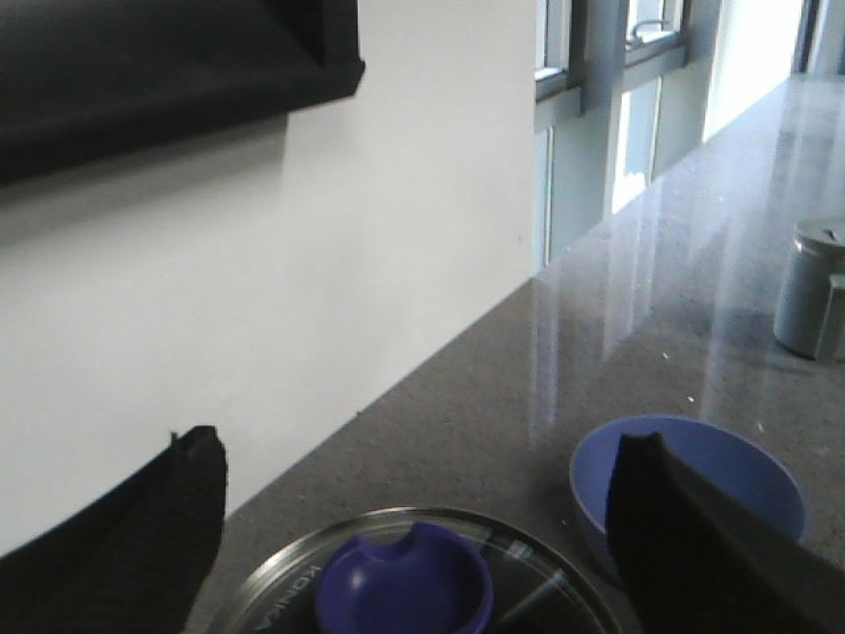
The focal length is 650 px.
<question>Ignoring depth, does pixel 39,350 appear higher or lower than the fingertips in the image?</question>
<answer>higher</answer>
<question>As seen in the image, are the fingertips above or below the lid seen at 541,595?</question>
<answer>above</answer>
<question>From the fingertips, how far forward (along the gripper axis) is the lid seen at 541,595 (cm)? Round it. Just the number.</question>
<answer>13</answer>
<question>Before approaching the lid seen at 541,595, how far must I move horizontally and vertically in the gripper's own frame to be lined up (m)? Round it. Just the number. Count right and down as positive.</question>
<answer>0.06, 0.16</answer>
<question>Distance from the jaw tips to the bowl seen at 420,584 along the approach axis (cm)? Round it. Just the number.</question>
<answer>9</answer>
